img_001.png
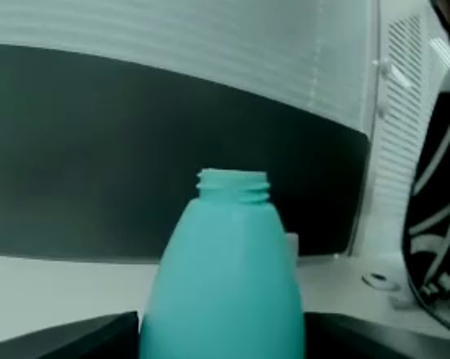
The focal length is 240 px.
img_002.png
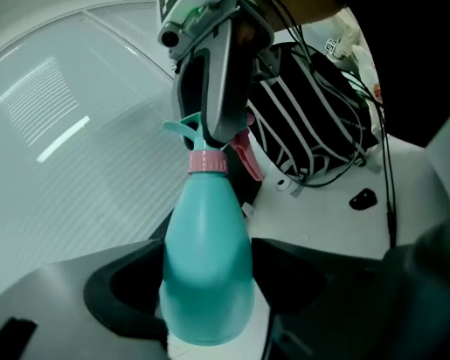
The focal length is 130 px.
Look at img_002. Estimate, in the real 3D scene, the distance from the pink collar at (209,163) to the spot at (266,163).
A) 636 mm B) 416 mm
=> A)
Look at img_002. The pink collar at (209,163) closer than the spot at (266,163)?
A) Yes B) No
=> A)
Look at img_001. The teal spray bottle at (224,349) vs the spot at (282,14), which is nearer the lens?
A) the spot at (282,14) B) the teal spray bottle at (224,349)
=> B)
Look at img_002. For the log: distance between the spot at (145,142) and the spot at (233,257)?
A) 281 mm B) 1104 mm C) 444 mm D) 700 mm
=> C)
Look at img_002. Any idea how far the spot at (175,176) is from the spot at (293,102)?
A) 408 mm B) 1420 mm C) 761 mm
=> A)
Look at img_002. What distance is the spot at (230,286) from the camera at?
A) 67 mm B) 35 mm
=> A)
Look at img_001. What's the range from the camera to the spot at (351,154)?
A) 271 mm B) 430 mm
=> B)
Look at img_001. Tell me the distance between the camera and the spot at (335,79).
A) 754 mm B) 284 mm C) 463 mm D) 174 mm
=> C)
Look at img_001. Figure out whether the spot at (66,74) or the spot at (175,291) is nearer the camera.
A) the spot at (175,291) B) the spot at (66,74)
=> A)
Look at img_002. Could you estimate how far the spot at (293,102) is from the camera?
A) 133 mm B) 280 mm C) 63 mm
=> B)
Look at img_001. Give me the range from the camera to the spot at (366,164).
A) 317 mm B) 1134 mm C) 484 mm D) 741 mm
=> C)
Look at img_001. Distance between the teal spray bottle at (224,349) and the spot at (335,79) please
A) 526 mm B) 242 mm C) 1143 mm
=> A)
